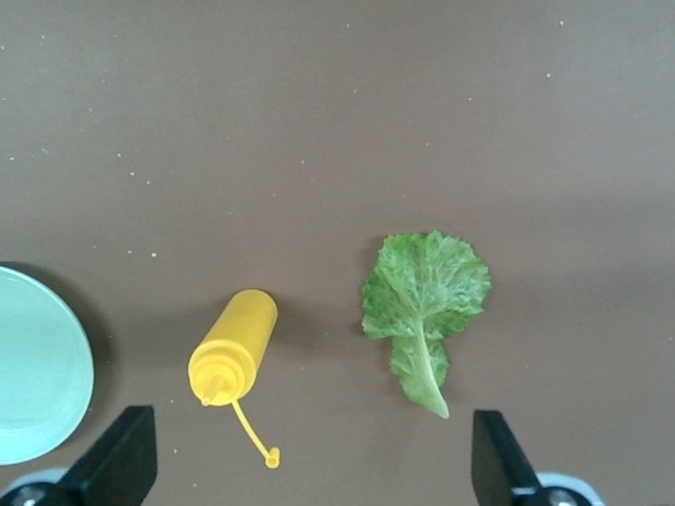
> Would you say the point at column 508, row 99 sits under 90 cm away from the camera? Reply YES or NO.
YES.
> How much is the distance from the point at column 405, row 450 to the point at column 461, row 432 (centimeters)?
6.0 cm.
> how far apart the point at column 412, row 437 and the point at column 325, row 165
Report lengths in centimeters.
28.6 cm.
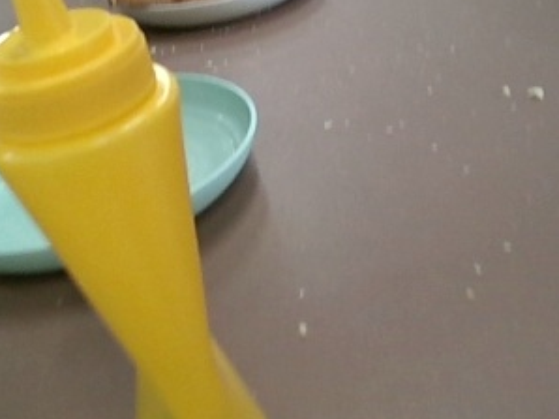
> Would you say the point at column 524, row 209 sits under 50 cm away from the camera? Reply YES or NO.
YES.
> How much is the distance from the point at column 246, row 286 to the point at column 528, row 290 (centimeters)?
11.6 cm.
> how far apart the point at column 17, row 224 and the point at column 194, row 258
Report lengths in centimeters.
24.2 cm.
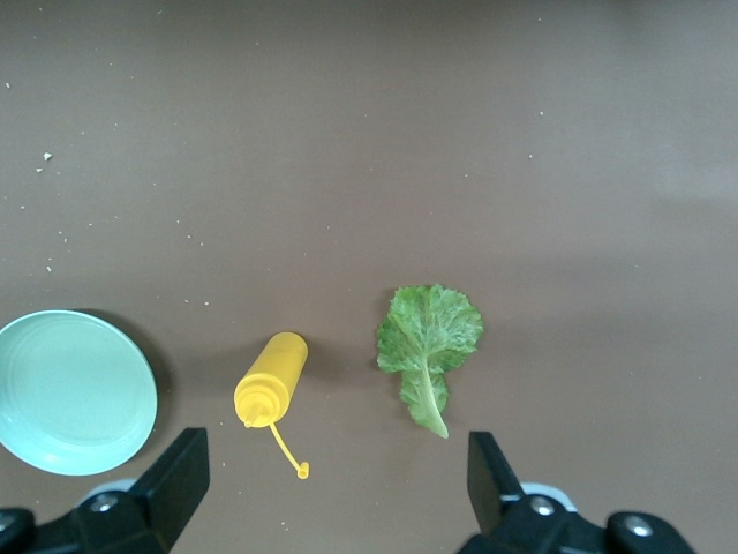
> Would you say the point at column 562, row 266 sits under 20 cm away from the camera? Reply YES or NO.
NO.
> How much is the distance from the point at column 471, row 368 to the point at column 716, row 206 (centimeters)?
32.9 cm.
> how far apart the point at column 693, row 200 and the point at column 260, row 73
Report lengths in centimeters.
49.4 cm.
